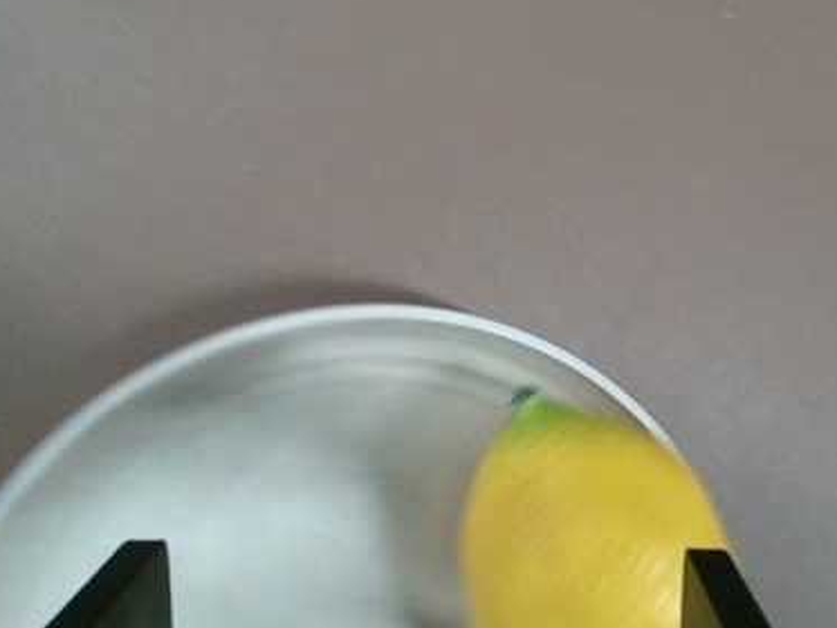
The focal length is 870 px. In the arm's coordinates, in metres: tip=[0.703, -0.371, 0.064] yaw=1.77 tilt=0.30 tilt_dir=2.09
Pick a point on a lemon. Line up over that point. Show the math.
Lemon: pixel (582, 521)
Where the gripper would land: (377, 509)
Gap right in the image ≈ 0.040 m
Gap up in the image ≈ 0.003 m
Image right, in the arm's axes = (cos(yaw), sin(yaw)) = (cos(1.77), sin(1.77)) = (-0.198, 0.980)
Image up, in the arm's axes = (-sin(yaw), cos(yaw)) = (-0.980, -0.198)
Move = gap right · image right + gap up · image up = 0.040 · (-0.198, 0.980) + 0.003 · (-0.980, -0.198) = (-0.011, 0.039) m
Target = tip + move = (0.703, -0.371) + (-0.011, 0.039) = (0.692, -0.332) m
Distance to move = √((-0.011)² + 0.039²) = 0.041 m
Already lined up (within 0.02 m)? 0.041 ≥ 0.02, so no
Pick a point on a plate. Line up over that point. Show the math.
Plate: pixel (299, 451)
Where the gripper would land: (377, 509)
Gap right in the image ≈ -0.019 m
Gap up in the image ≈ 0.016 m
Image right, in the arm's axes = (cos(yaw), sin(yaw)) = (cos(1.77), sin(1.77)) = (-0.198, 0.980)
Image up, in the arm's axes = (-sin(yaw), cos(yaw)) = (-0.980, -0.198)
Move = gap right · image right + gap up · image up = -0.019 · (-0.198, 0.980) + 0.016 · (-0.980, -0.198) = (-0.012, -0.022) m
Target = tip + move = (0.703, -0.371) + (-0.012, -0.022) = (0.691, -0.393) m
Distance to move = √((-0.012)² + (-0.022)²) = 0.025 m
Already lined up (within 0.02 m)? 0.025 ≥ 0.02, so no
